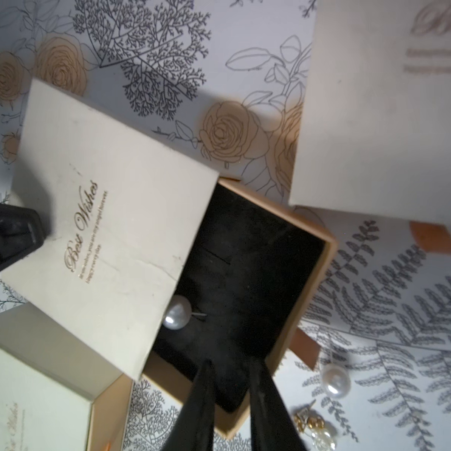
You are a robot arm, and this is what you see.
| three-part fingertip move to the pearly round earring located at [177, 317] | Left by 2 cm / up by 1 cm / forward by 2 cm. |
